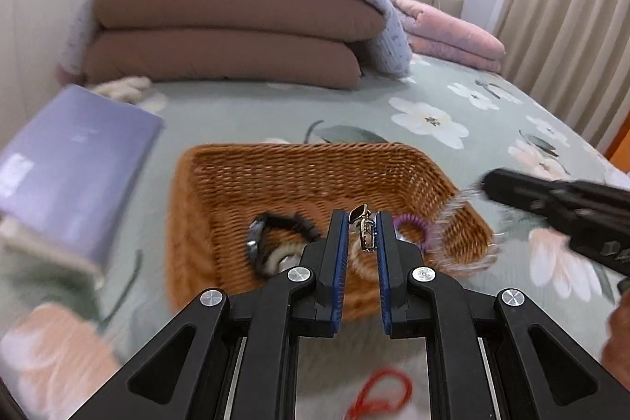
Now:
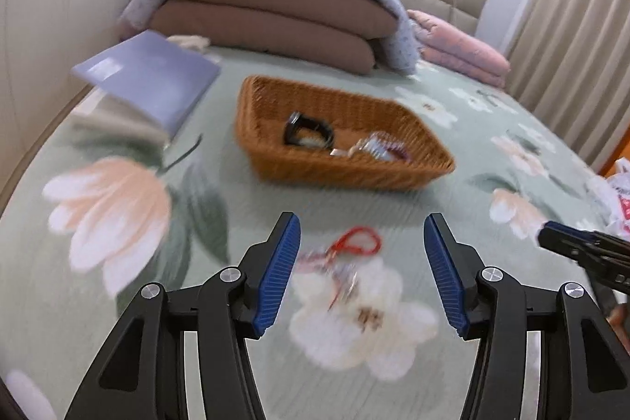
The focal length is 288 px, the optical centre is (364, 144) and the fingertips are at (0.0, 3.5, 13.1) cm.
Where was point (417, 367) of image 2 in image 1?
out of view
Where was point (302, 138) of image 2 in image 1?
[275, 249]
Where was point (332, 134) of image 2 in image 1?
[319, 232]
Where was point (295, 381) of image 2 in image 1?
out of view
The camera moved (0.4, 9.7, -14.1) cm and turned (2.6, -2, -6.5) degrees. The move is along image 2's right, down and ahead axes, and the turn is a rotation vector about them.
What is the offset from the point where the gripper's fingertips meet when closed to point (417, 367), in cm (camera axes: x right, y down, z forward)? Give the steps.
In image 1: out of view, so can't triangulate
Estimated depth ≈ 19.1 cm
Right of the camera ≈ 4.6 cm
Down from the camera ≈ 19.3 cm
From the fingertips = (right, down, depth) − fingertips = (4.6, 19.3, 19.1) − (0.0, 3.5, 13.1) = (4.6, 15.8, 6.0) cm
Would closing now pinch that exact spot? no
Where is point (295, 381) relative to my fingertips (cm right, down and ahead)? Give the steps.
In image 1: out of view, so can't triangulate
Estimated depth ≈ 15.3 cm
Right of the camera ≈ -5.1 cm
Down from the camera ≈ 17.4 cm
From the fingertips = (right, down, depth) − fingertips = (-5.1, 17.4, 15.3) − (0.0, 3.5, 13.1) = (-5.1, 13.9, 2.2) cm
Would closing now pinch that exact spot? no
